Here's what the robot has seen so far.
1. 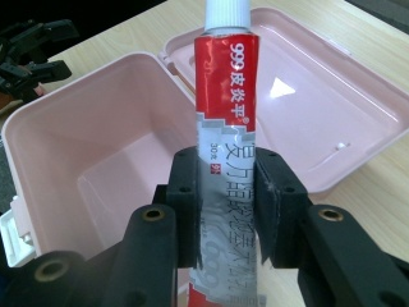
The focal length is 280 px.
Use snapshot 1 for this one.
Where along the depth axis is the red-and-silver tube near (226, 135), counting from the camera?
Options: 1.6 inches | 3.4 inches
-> 3.4 inches
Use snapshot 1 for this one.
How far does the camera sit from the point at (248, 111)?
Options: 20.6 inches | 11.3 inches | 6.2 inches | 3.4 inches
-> 3.4 inches
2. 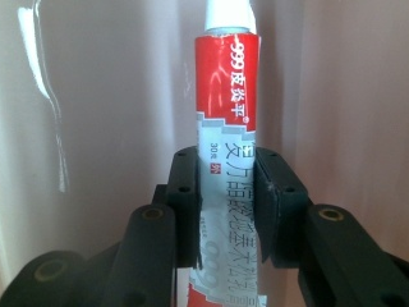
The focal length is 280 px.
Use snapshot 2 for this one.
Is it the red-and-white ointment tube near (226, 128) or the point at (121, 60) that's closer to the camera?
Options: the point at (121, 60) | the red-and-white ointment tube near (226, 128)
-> the red-and-white ointment tube near (226, 128)
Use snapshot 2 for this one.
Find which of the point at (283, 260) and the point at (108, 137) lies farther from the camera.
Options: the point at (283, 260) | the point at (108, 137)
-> the point at (108, 137)
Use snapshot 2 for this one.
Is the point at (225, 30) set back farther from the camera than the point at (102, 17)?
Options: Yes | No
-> No
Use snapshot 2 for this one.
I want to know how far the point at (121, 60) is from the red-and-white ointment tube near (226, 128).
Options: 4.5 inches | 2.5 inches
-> 2.5 inches
